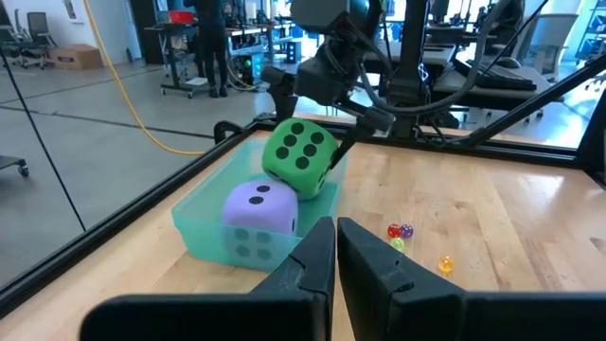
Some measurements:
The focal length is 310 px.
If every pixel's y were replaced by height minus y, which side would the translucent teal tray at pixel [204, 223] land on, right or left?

Left

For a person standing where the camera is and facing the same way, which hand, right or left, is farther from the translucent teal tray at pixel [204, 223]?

Right

